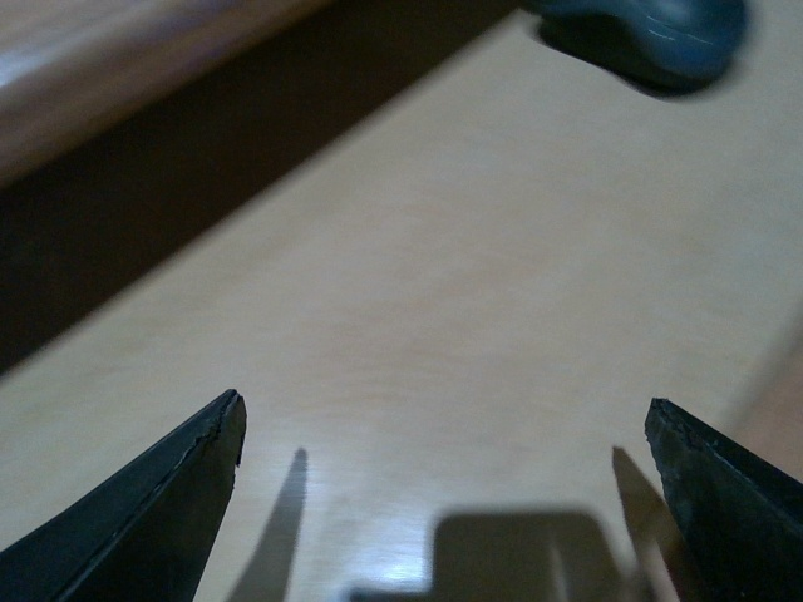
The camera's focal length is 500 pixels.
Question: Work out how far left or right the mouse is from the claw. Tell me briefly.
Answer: It comes to 9.9cm right.

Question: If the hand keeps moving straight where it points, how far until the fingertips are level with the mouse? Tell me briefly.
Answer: Approximately 15.5cm.

